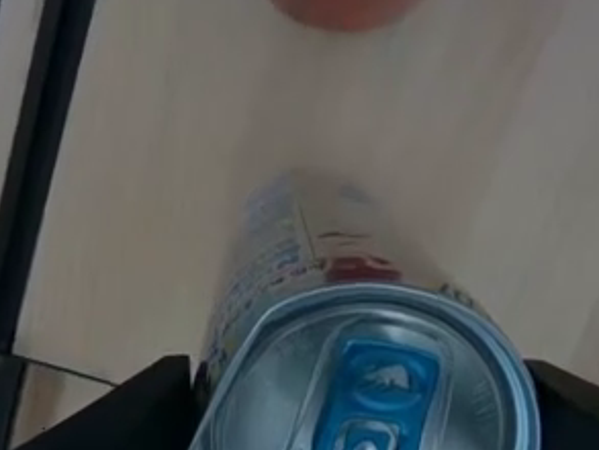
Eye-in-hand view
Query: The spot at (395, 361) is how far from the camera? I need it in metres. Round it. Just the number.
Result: 0.09
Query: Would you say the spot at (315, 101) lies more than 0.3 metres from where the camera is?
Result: nope
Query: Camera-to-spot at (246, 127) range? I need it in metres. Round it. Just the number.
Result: 0.22
